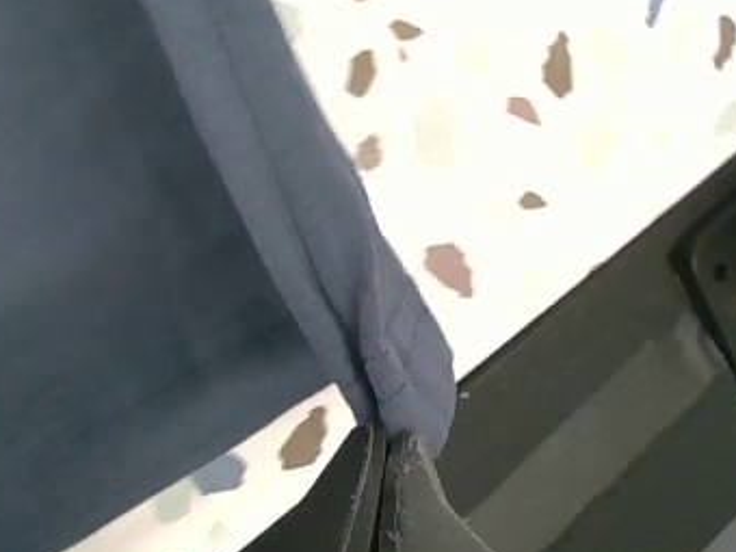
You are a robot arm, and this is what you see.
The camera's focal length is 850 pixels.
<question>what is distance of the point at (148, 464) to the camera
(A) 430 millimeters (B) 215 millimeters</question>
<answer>B</answer>
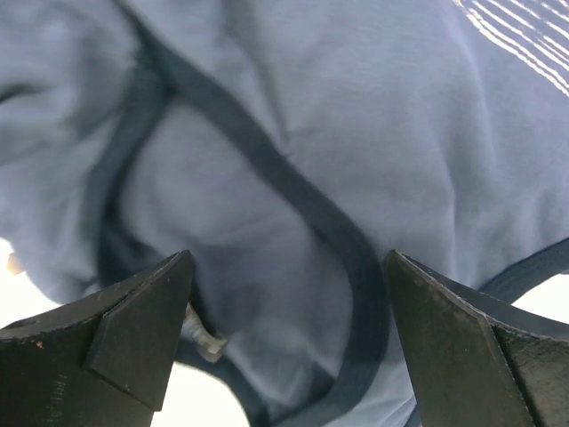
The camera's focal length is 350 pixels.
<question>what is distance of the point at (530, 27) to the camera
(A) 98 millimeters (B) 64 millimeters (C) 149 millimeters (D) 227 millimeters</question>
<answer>C</answer>
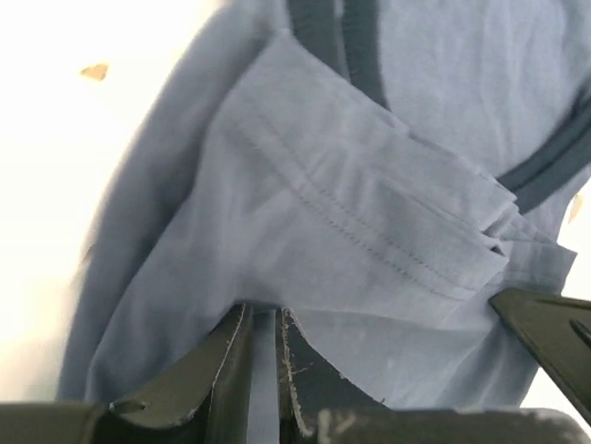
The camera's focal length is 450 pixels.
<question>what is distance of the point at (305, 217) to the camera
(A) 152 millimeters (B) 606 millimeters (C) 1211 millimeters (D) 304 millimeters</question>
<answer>A</answer>
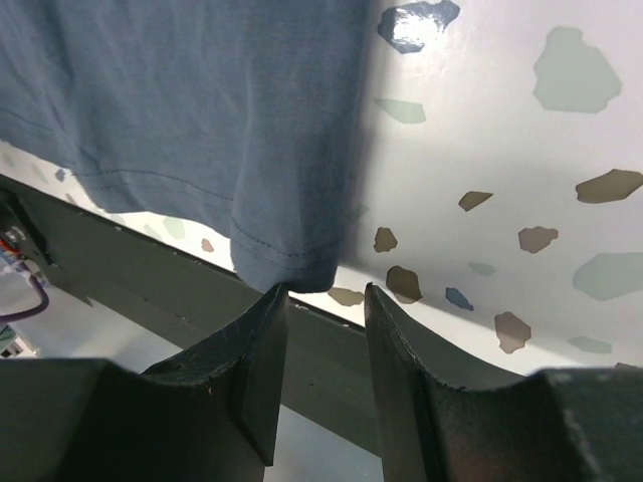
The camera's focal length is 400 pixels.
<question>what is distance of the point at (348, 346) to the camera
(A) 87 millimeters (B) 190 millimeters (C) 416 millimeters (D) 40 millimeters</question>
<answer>B</answer>
